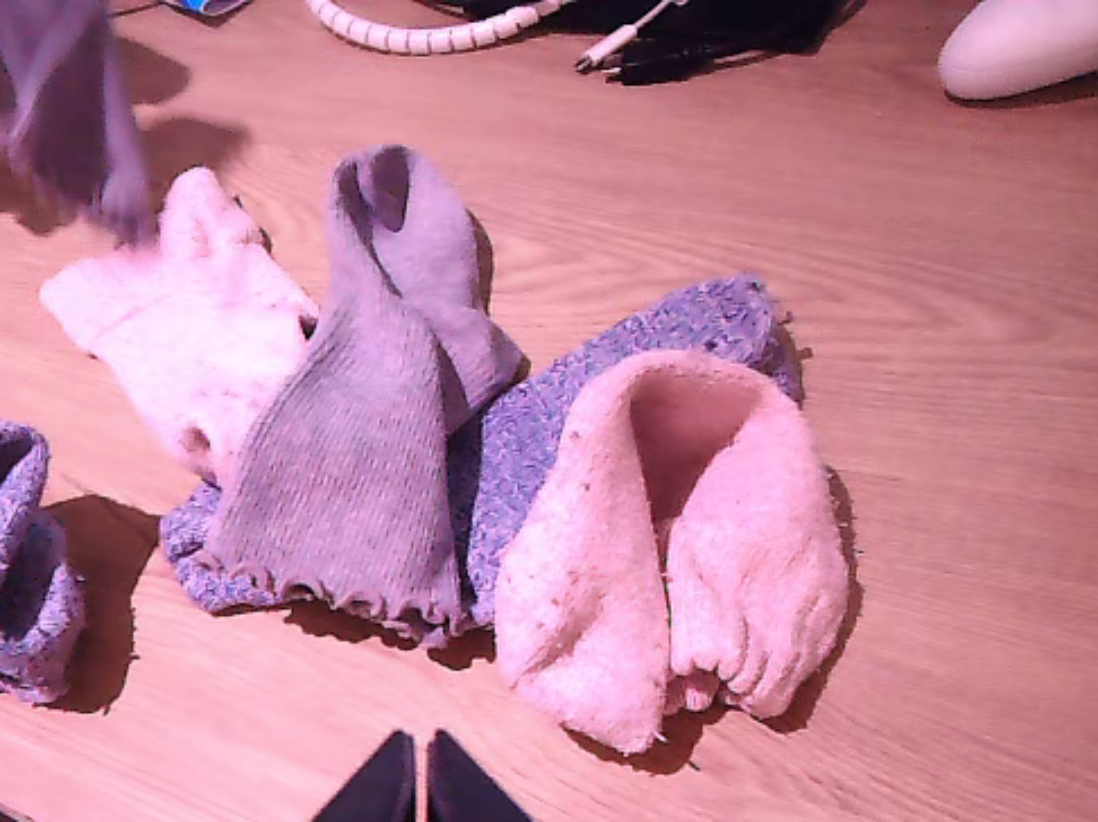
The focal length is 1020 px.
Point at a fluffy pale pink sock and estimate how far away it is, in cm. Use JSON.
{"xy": [199, 326], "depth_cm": 42.7}
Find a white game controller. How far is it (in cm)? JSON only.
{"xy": [1013, 46], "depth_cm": 39.5}
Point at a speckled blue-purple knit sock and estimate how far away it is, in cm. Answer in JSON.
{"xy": [502, 452], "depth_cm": 36.0}
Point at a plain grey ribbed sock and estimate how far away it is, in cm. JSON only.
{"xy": [335, 506], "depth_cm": 31.2}
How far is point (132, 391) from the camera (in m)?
0.42
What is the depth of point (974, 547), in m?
0.31
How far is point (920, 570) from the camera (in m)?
0.31
